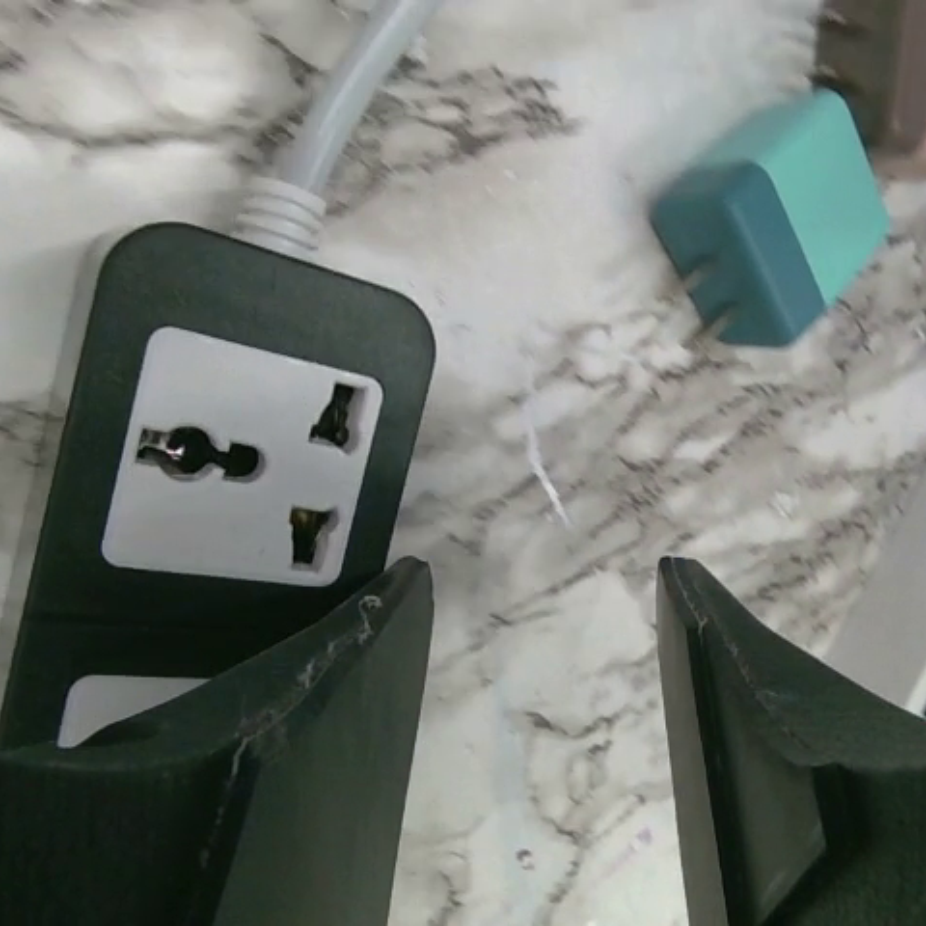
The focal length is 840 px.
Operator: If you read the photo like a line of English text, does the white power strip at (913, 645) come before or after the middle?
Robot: After
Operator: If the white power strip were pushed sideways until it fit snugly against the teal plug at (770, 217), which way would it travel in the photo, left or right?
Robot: Left
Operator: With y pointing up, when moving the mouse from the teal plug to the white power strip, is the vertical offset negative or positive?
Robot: Negative
